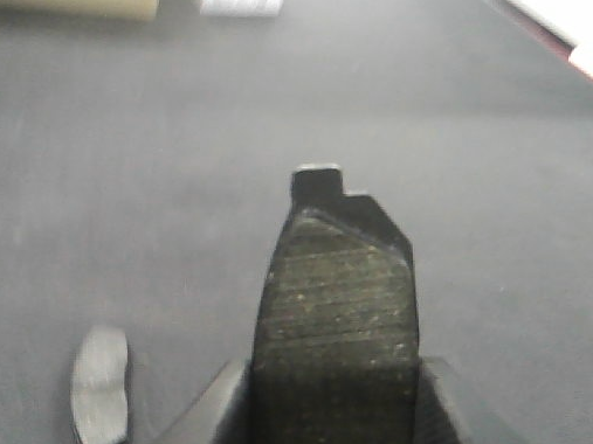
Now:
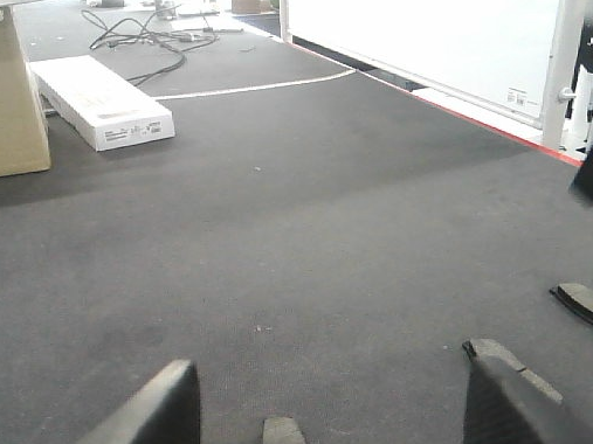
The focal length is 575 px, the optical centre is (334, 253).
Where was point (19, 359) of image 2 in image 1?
[108, 188]
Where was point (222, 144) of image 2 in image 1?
[326, 31]
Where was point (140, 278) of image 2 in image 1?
[227, 144]
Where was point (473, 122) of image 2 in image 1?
[585, 74]
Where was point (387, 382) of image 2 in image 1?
[439, 305]
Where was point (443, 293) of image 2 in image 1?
[512, 238]
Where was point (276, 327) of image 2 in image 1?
hidden
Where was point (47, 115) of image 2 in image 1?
out of view
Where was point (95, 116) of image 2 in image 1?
out of view
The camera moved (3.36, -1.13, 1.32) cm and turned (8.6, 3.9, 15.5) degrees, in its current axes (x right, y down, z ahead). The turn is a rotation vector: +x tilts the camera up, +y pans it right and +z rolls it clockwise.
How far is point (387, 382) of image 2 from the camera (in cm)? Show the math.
Match in image 1: (439, 305)
Lens distortion: small
With the camera's turn undone = (439, 305) rotated by (-8.6, -3.9, -15.5) degrees = (423, 366)
Shift in x = 423 - 387 = 36 px
Pixels from centre = 423 - 334 = 89 px
Depth = (focal length · move right - pixels from centre · move ahead) / shift = (575 · 3.36 - 89 · 1.32) / 36 = (1932 - 117.48) / 36 = 1814.52 / 36 = 50.4 cm
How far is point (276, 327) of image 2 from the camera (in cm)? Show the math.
Match in image 1: hidden, so can't triangulate
Depth by eye ≈ 56.9 cm
